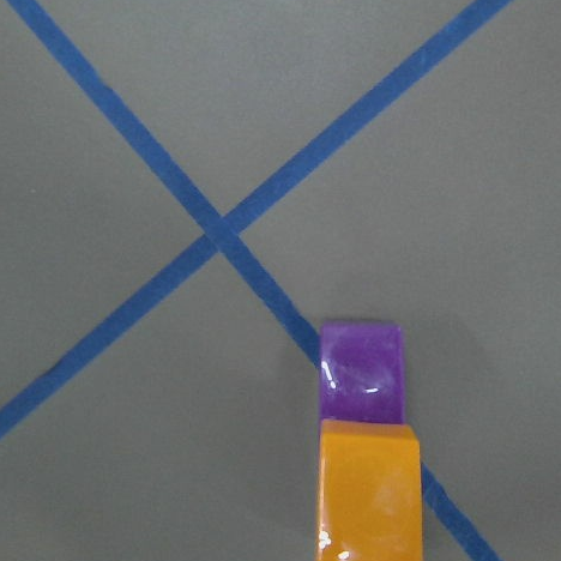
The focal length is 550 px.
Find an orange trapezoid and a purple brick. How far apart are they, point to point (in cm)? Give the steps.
Orange trapezoid: pixel (369, 499), depth ≈ 16.7 cm
Purple brick: pixel (360, 369), depth ≈ 20.4 cm
Gap in the image plane ≈ 3.3 cm
Depth gap = 20.4 - 16.7 = 3.7 cm
Distance = √(gap in the image plane² + depth gap²) = √(3.3² + 3.7²) = 5.0 cm
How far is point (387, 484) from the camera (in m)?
0.167
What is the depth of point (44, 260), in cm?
24.2
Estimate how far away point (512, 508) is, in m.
0.224
